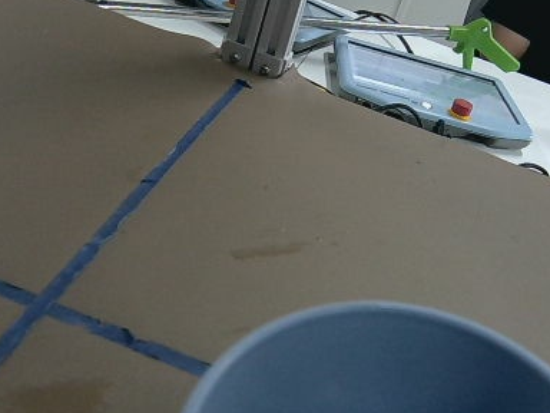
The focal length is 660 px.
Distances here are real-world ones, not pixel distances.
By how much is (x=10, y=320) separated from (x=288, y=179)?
0.796ft

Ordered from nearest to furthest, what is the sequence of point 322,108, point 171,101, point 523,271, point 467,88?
point 523,271
point 171,101
point 322,108
point 467,88

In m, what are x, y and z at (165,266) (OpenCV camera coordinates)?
(-0.066, 0.036, 0.405)

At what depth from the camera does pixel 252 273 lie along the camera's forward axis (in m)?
0.420

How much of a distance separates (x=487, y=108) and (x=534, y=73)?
549mm

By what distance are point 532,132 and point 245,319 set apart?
0.708 metres

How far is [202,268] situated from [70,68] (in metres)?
0.265

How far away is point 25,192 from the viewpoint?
426 millimetres

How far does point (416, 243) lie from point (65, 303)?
0.258 meters

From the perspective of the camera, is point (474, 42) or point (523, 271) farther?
point (474, 42)

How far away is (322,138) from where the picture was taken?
0.597 meters

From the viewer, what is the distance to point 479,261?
500 mm

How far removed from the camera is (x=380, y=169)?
1.897 feet

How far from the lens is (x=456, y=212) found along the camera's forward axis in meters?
0.552

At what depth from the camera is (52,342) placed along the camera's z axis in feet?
1.112

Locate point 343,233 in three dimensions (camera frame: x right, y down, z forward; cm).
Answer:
(5.0, 1.9, 48.4)

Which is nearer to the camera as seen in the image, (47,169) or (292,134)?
(47,169)

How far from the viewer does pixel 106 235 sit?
414mm

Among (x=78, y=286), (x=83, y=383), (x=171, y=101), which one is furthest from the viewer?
(x=171, y=101)

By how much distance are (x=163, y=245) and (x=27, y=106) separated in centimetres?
17.8

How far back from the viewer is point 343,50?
3.286 feet

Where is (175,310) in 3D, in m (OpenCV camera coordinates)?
(-0.055, 0.058, 0.378)

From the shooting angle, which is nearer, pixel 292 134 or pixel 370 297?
pixel 370 297
